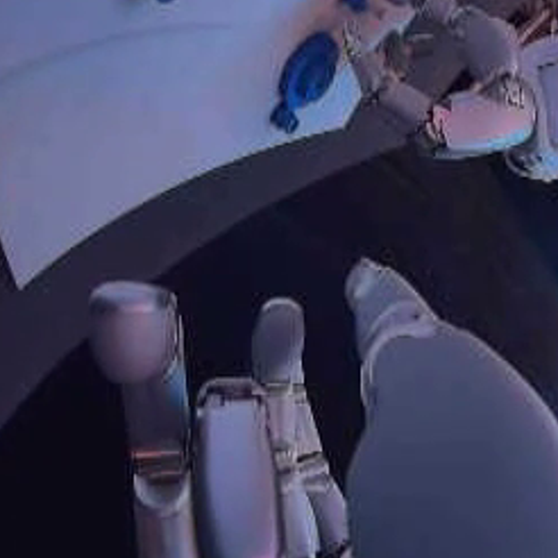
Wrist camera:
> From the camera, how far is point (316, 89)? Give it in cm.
Approximately 27.2 centimeters.
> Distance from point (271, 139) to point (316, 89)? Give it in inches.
Roughly 2.6 inches in a straight line.
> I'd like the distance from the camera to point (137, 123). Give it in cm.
It's about 18.5 centimeters away.
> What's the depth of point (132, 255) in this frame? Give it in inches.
Depth: 10.7 inches.
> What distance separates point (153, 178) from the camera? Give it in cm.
Depth: 23.2 centimeters.
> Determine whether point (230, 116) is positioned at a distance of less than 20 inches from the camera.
Yes
